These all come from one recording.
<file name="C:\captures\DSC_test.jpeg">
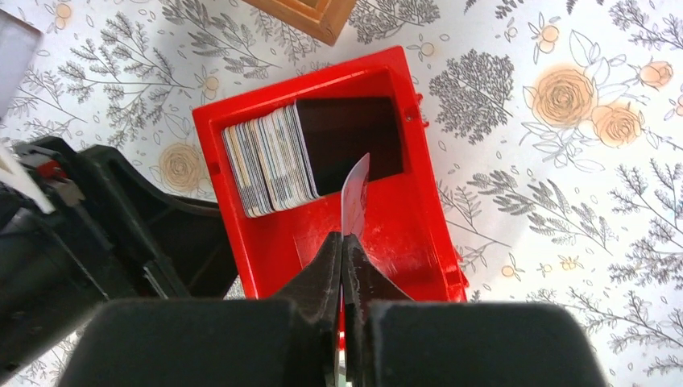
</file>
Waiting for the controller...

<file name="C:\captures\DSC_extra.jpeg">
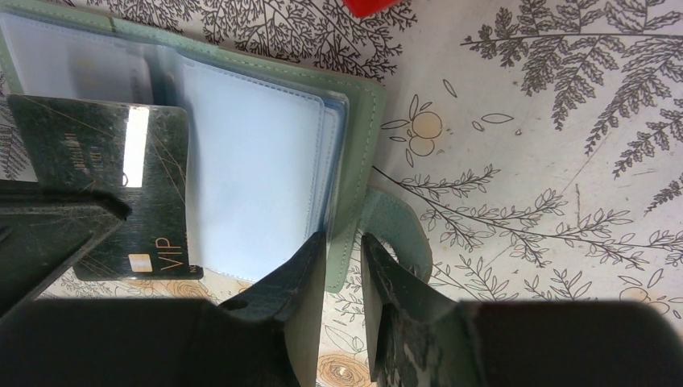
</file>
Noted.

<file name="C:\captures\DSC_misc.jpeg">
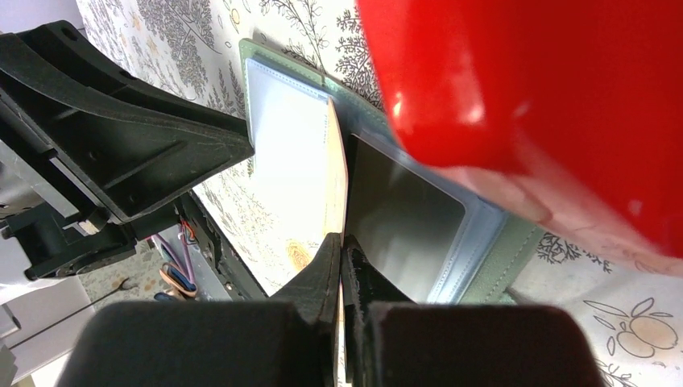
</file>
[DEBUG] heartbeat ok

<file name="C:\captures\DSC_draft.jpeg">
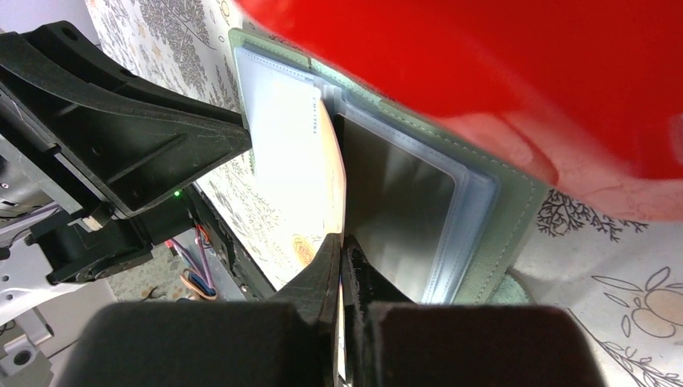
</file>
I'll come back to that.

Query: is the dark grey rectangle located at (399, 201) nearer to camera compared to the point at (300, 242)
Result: yes
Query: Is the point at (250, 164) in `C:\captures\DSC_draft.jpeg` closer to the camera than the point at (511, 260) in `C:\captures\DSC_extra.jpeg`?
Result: no
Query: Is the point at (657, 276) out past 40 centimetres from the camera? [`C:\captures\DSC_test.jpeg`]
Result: no
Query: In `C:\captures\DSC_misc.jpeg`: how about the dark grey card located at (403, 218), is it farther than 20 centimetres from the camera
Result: no
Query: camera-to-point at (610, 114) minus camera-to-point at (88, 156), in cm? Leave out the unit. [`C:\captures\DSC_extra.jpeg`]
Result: -2.7
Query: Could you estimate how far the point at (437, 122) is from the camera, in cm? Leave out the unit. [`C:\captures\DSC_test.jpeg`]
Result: 25.0
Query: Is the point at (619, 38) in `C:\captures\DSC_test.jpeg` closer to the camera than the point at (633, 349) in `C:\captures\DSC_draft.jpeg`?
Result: no
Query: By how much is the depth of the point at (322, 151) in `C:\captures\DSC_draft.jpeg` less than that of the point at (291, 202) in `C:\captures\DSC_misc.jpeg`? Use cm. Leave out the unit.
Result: 5.6
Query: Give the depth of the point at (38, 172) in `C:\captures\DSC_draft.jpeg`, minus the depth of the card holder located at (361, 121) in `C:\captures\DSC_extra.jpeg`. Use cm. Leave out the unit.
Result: 5.2
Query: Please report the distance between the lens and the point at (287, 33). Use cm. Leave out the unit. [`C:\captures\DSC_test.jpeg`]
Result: 25.6
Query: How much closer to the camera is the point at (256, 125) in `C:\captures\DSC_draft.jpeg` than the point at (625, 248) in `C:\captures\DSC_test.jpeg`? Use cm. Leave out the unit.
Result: 4.5
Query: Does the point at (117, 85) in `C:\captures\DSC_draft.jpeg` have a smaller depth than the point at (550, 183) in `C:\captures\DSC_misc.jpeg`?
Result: no
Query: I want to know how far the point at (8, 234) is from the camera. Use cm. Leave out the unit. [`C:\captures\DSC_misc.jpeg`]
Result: 32.6
